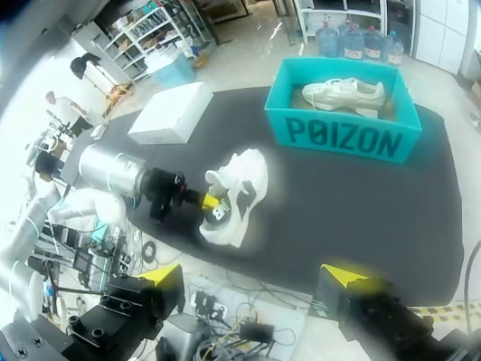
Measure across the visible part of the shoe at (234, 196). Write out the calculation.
True size ≈ 24.2 cm
Endpoints: (230, 244), (239, 154)
Size in the image = √((239 - 230)² + (244 - 154)²) = 90 px
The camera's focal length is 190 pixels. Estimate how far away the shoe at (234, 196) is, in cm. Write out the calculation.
Depth = focal length · true size / size in the image = 190 · 24.2 / 90 = 51.1 cm
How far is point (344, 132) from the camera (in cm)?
42.4
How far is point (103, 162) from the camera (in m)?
0.347
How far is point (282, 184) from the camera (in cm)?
53.0
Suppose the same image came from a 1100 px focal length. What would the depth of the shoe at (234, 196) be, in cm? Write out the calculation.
Depth = focal length · true size / size in the image = 1100 · 24.2 / 90 = 295.8 cm
